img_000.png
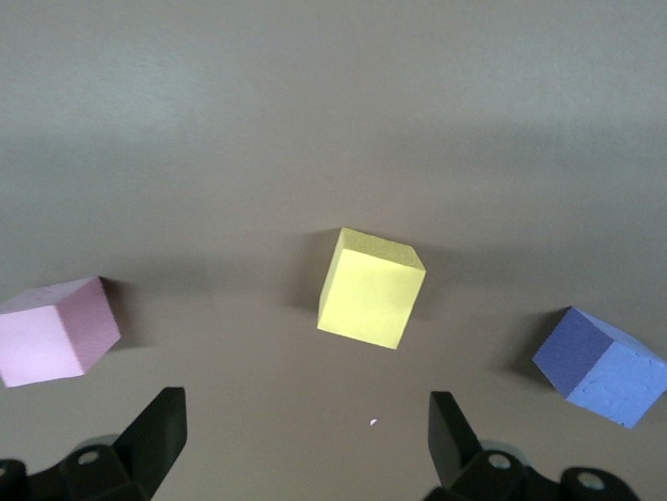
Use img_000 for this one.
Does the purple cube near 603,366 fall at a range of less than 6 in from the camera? nope
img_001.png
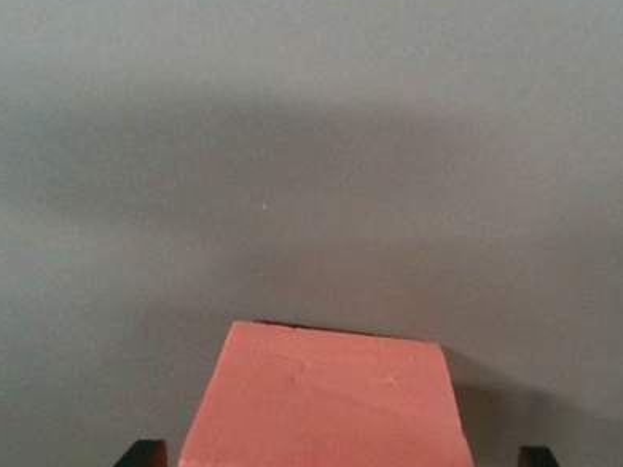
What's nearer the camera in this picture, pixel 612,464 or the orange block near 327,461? orange block near 327,461
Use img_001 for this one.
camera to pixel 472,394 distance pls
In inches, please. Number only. 7.0
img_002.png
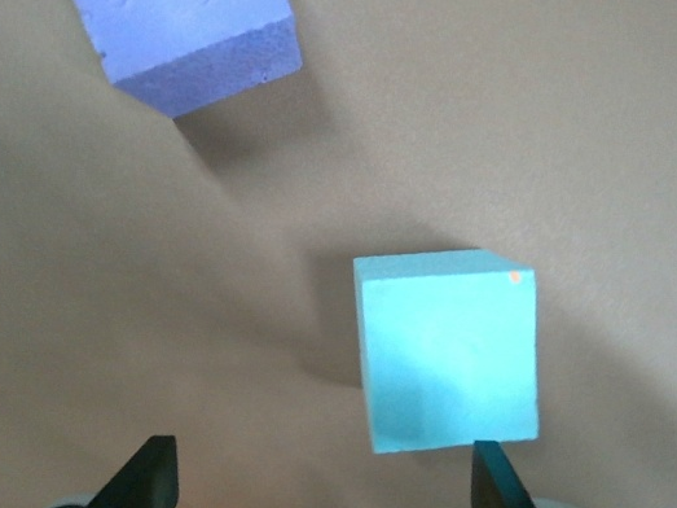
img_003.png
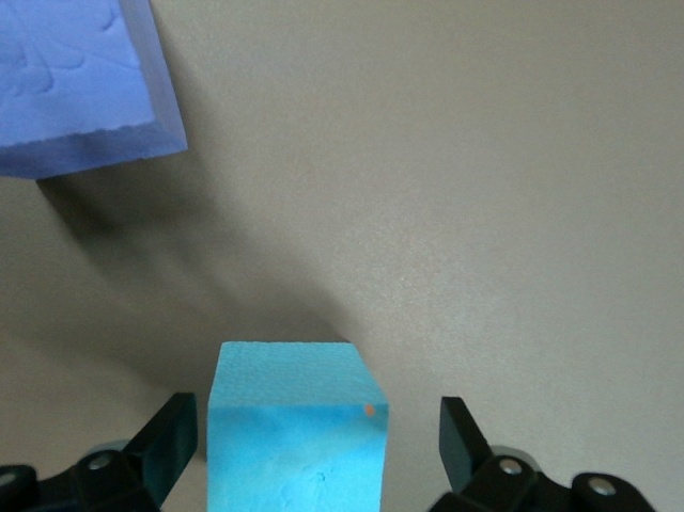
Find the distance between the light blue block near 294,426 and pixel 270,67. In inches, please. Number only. 5.4
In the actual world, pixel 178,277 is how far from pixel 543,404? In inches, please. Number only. 7.8
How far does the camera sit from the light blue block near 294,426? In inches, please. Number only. 5.0
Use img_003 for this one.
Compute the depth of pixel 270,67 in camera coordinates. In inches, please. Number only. 6.6
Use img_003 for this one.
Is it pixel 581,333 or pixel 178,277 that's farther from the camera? pixel 581,333
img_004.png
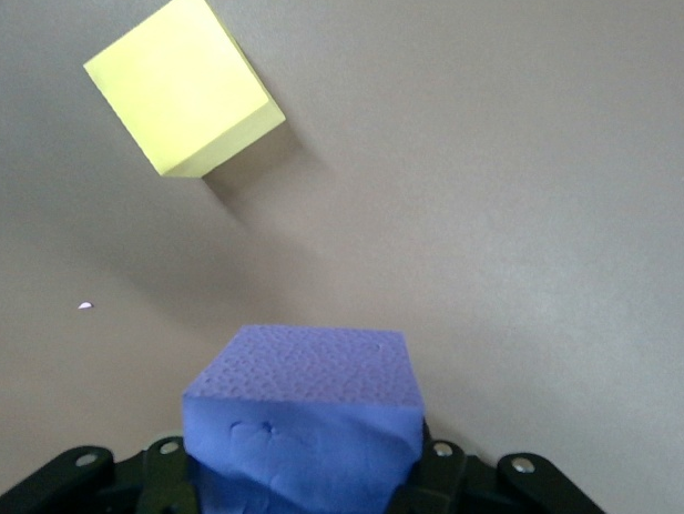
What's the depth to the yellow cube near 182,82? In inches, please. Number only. 7.6
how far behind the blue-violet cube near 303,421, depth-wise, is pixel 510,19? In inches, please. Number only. 5.6
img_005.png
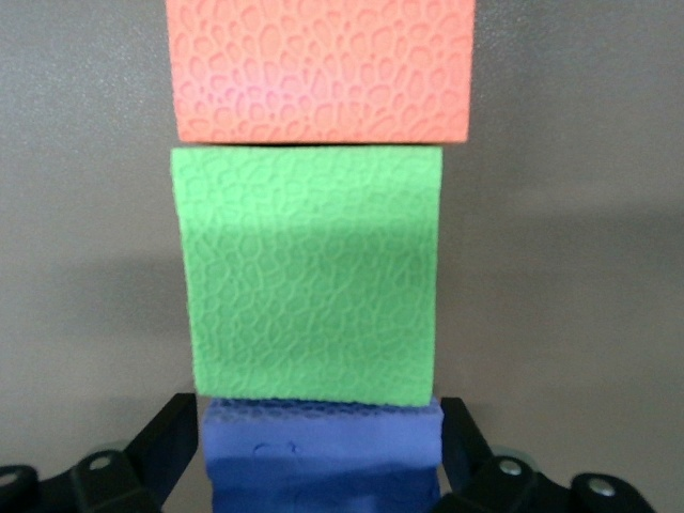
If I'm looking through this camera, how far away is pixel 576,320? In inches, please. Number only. 5.9
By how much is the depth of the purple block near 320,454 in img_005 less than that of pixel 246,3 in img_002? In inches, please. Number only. 1.7
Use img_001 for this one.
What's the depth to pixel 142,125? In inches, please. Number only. 6.8
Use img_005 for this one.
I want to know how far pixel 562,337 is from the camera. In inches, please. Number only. 6.0
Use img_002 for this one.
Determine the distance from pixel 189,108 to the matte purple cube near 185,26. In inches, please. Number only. 2.3
